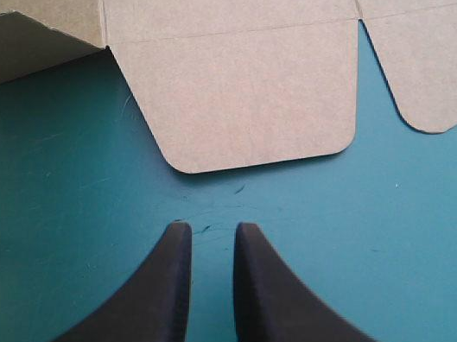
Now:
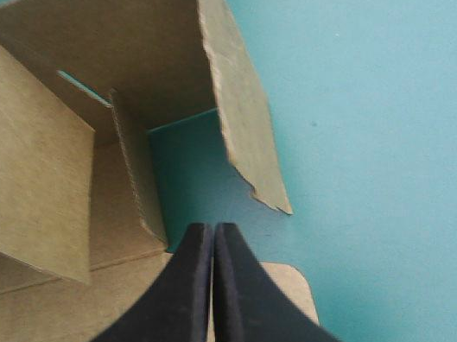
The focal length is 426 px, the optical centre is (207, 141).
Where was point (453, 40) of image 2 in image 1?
out of view
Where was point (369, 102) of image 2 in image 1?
out of view
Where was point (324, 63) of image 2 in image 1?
out of view
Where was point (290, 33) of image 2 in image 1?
out of view
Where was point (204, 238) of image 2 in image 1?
on the gripper
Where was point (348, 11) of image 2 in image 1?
out of view
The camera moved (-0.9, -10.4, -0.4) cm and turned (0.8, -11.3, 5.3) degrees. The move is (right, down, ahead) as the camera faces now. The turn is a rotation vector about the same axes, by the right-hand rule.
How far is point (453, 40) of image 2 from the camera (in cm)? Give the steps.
Same point in image 1: out of view, so can't triangulate
Depth ≈ 31.2 cm
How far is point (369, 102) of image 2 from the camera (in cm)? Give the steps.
Same point in image 1: out of view, so can't triangulate
Depth ≈ 31.3 cm
